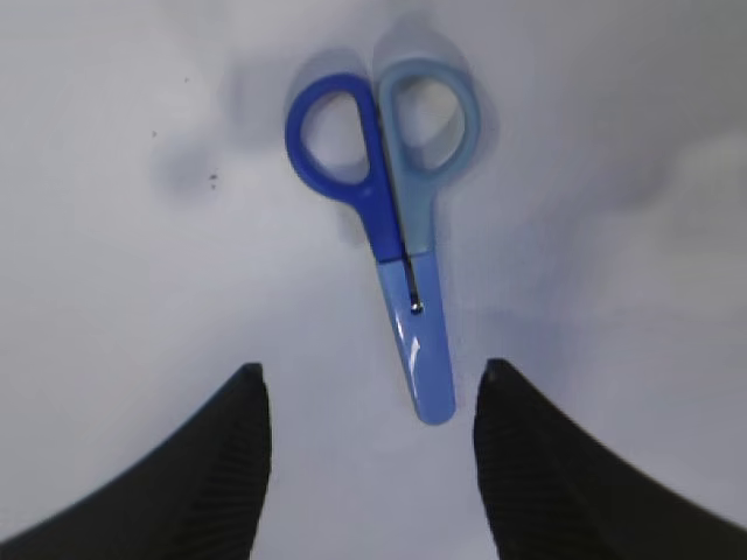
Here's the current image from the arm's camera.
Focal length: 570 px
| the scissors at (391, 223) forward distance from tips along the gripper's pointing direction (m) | 0.06 |
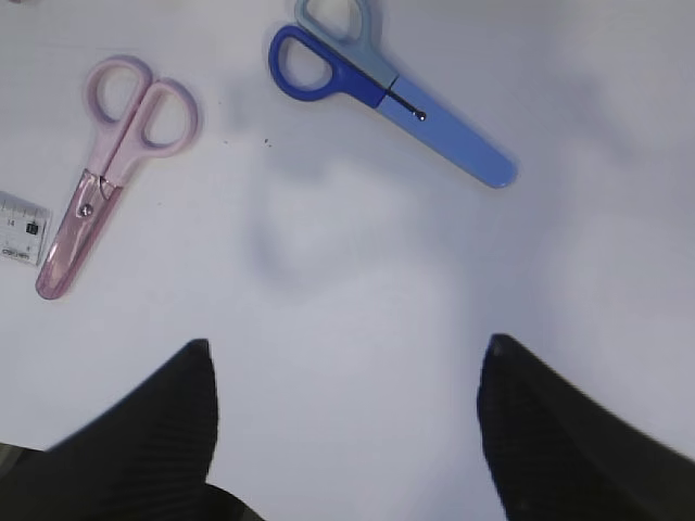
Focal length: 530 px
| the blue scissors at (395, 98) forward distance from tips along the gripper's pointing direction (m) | 0.14 |
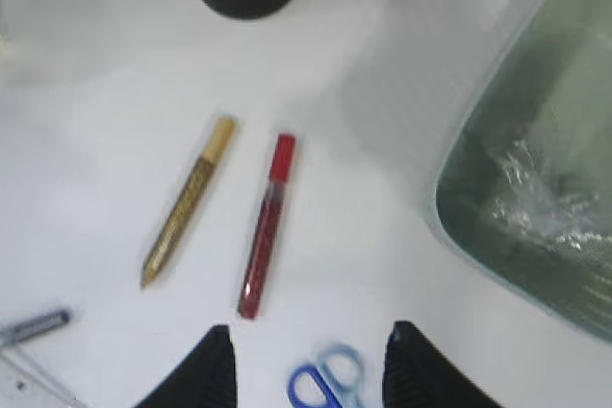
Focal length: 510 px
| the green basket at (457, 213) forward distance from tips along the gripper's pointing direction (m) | 0.21 |
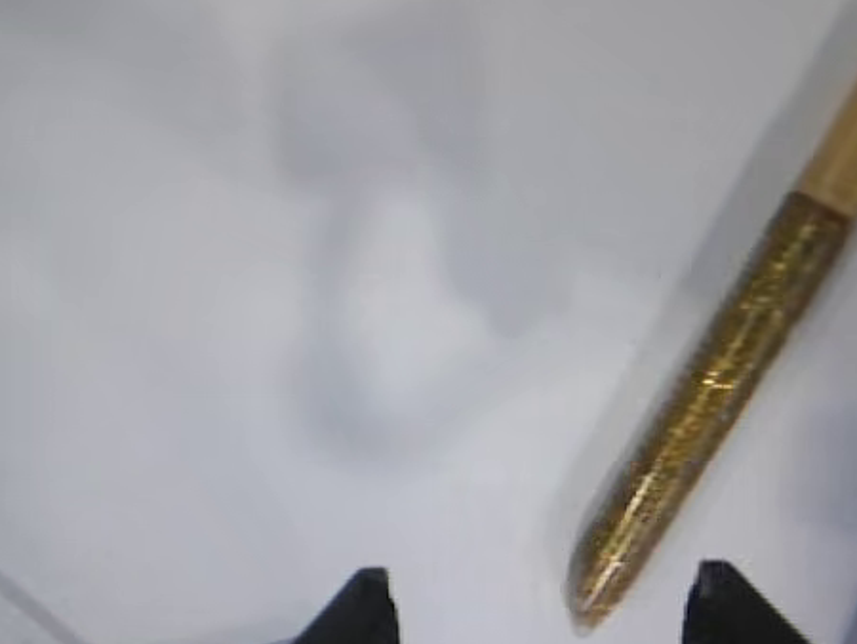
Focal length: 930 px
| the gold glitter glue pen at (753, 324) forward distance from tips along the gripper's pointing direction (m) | 0.06 |
